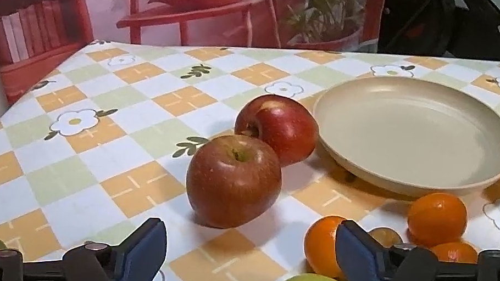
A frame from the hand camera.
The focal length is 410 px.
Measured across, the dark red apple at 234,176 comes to 6 cm.
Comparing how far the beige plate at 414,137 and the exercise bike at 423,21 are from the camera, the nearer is the beige plate.
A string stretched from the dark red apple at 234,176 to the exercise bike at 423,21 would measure 137 cm.
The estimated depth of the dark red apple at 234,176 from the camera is 26 cm.
